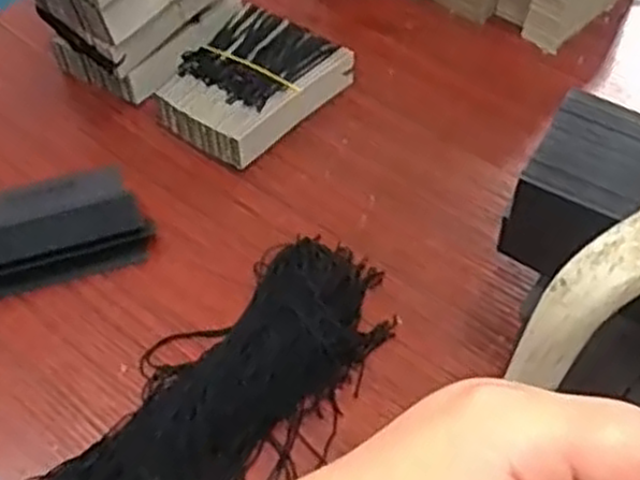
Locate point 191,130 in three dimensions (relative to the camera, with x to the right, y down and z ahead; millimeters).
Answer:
(-99, -84, 615)

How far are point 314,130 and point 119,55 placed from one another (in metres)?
0.159

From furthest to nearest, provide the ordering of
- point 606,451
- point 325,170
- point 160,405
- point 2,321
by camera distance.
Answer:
point 325,170, point 2,321, point 160,405, point 606,451

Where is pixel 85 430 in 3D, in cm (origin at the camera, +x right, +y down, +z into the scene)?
(-14.2, 11.5, 48.3)

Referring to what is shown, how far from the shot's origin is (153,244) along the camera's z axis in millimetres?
564

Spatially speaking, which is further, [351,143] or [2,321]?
[351,143]

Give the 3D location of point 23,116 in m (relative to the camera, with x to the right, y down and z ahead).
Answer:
(-0.264, -0.110, 0.707)

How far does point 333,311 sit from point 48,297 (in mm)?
199

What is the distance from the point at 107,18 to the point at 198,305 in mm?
218

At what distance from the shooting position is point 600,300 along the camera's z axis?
0.252 meters

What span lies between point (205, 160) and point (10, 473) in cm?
26.4

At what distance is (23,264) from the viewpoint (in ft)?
1.775

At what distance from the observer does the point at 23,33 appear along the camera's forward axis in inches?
29.39

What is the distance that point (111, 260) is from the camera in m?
0.556

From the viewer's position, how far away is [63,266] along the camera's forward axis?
0.550 metres

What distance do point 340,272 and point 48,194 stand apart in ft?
0.760

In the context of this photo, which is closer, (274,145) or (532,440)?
(532,440)

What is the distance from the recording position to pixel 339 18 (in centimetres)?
73.9

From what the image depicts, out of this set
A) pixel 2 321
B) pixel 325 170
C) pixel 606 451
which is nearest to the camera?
pixel 606 451

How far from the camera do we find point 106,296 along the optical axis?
1.789ft

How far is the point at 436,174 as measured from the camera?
0.610 meters

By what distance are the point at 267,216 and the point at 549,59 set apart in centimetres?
27.9
